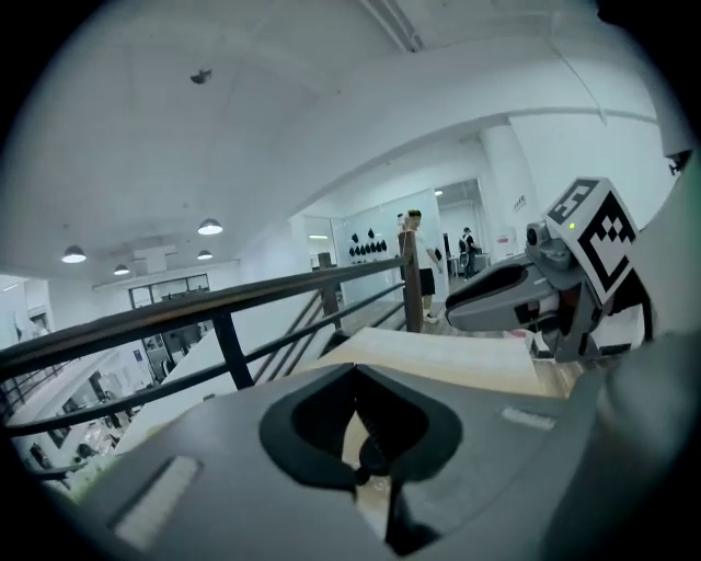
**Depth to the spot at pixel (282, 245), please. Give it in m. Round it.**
Depth: 3.58 m.

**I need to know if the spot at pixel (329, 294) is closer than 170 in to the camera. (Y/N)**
Y.

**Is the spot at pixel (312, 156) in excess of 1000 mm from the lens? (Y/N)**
Y.

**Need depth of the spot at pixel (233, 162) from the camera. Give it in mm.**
Somewhere near 2364 mm.

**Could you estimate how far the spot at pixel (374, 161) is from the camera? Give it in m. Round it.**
About 1.62 m from the camera.

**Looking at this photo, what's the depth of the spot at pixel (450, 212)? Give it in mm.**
Estimated at 3934 mm.

